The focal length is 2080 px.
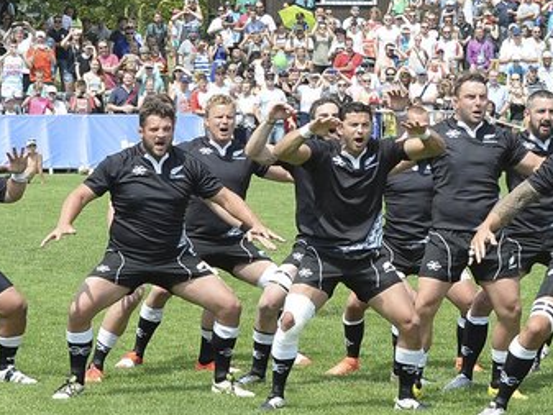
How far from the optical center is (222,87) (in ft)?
136

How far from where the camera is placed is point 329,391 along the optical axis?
15073 mm

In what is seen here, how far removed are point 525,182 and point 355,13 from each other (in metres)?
35.7

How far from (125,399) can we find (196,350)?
290cm

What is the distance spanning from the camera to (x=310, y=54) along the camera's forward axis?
46.2 metres

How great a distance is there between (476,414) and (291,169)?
227 cm

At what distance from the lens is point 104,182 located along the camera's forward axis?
1443cm

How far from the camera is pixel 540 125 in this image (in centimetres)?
1499

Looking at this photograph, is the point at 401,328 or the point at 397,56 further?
the point at 397,56

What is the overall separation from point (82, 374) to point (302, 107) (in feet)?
88.2

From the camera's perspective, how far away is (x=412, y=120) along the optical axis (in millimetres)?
14241

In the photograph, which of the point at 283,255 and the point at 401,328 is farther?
the point at 283,255

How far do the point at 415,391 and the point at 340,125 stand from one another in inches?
74.9

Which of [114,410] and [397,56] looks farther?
[397,56]

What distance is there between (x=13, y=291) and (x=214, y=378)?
1.59 meters

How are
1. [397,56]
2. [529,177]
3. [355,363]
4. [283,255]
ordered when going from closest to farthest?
[529,177] → [355,363] → [283,255] → [397,56]

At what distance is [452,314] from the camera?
19860 mm

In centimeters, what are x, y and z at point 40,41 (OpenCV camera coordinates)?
(-503, -354, 4505)

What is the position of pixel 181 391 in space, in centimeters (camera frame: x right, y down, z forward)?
(-68, 132, 1510)

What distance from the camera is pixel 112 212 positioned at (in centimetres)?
1484

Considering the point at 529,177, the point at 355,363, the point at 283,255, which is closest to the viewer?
the point at 529,177

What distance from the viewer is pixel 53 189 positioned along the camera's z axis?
36.1 metres

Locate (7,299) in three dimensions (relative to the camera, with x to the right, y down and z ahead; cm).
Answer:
(-192, 66, 1508)
